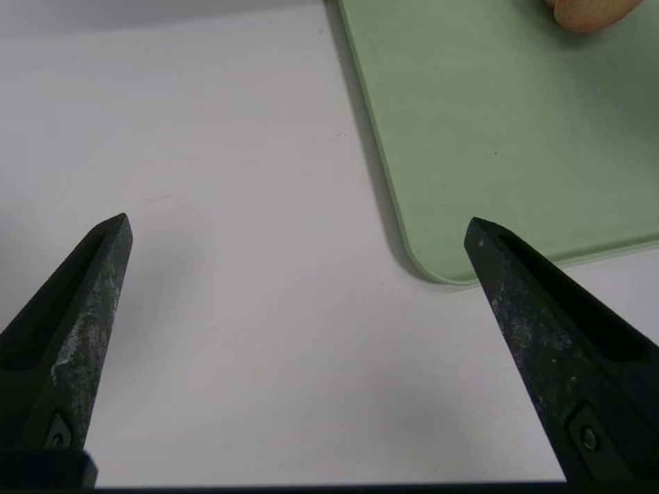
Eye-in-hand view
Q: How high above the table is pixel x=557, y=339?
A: Its height is 19.9cm.
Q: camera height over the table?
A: The camera is at 28.3cm.
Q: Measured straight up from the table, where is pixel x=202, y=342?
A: It's 0.0cm up.
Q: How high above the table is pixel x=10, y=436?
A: Its height is 21.2cm.
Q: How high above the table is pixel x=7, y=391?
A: It's 20.6cm up.
